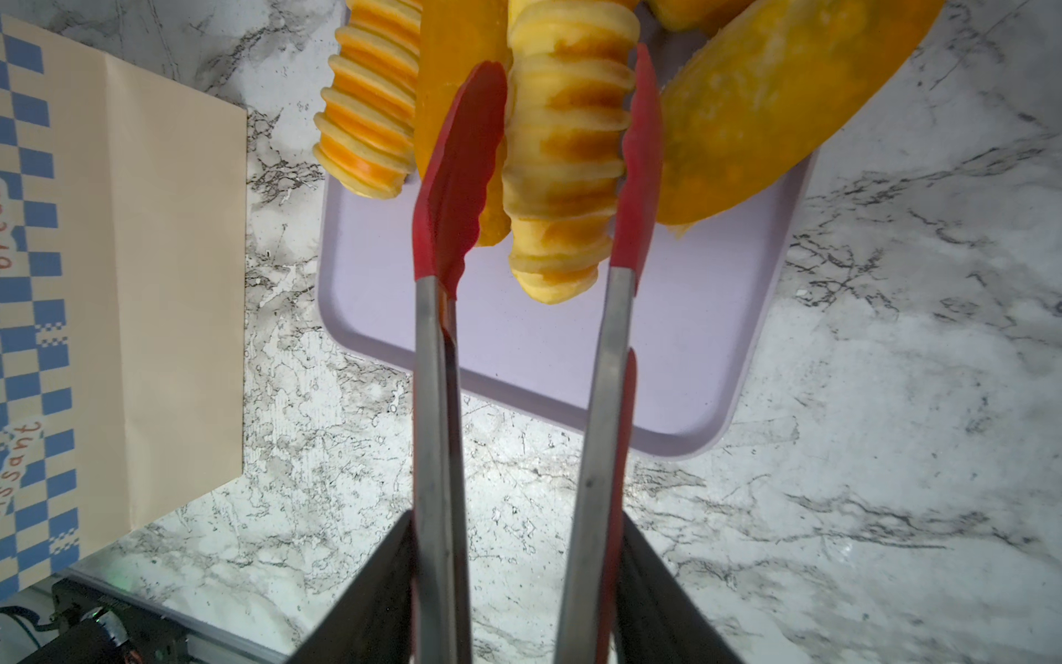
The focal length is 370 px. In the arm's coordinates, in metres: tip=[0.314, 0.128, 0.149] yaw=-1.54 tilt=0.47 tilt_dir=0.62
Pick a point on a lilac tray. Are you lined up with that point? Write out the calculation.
Lilac tray: pixel (545, 356)
Going straight down, the gripper lands at: (519, 534)
Offset right in the image ~ -0.022 m, after correcting for the viewing angle (in raw pixels, the point is right of the landing spot)
Offset up in the image ~ 0.022 m
Image right, in the arm's axes = (cos(yaw), sin(yaw)) = (cos(-1.54), sin(-1.54)) = (0.031, -1.000)
Image up, in the arm's axes = (-sin(yaw), cos(yaw)) = (1.000, 0.031)
Move = offset right * image right + offset up * image up = -0.022 * (0.031, -1.000) + 0.022 * (1.000, 0.031) = (0.021, 0.023) m
Goal = tip + move = (0.314, 0.128) + (0.021, 0.023) = (0.335, 0.151) m
Length of the move = sqrt(0.021**2 + 0.023**2) = 0.031 m
Lined up (within 0.02 m)? 0.031 >= 0.02, so no
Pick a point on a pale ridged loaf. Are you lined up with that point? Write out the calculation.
Pale ridged loaf: pixel (567, 145)
Going straight down, the gripper lands at: (519, 534)
Offset right in the image ~ 0.000 m
Offset up in the image ~ 0.112 m
Image right, in the arm's axes = (cos(yaw), sin(yaw)) = (cos(-1.54), sin(-1.54)) = (0.031, -1.000)
Image up, in the arm's axes = (-sin(yaw), cos(yaw)) = (1.000, 0.031)
Move = offset right * image right + offset up * image up = 0.000 * (0.031, -1.000) + 0.112 * (1.000, 0.031) = (0.112, 0.003) m
Goal = tip + move = (0.314, 0.128) + (0.112, 0.003) = (0.426, 0.131) m
Length of the move = sqrt(0.112**2 + 0.003**2) = 0.112 m
Lined up (within 0.02 m)? 0.112 >= 0.02, so no
